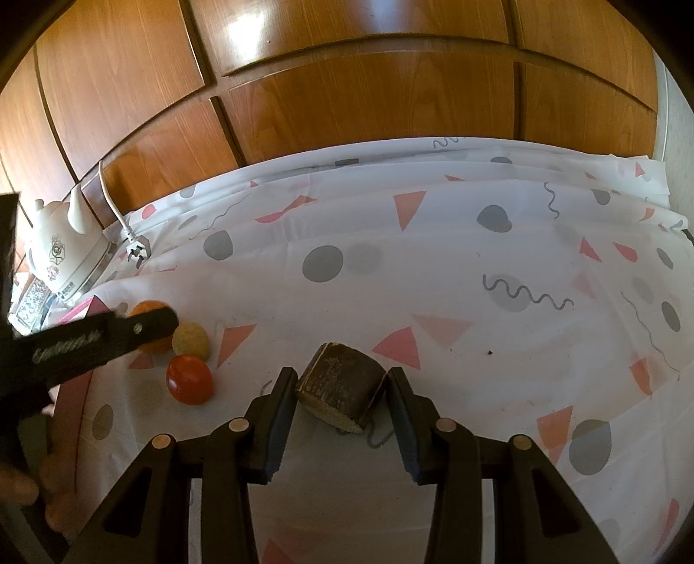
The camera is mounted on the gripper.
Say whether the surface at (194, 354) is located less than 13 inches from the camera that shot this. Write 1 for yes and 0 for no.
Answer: 1
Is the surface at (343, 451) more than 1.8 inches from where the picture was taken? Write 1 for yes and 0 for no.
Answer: 1
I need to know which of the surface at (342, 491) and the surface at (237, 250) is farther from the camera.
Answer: the surface at (237, 250)
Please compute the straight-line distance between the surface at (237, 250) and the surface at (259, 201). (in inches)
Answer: roughly 3.6 inches
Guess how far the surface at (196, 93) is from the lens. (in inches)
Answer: roughly 9.2 inches
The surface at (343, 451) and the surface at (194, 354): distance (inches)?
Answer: roughly 4.0 inches
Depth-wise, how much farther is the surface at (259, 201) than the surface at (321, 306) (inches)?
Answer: roughly 4.2 inches
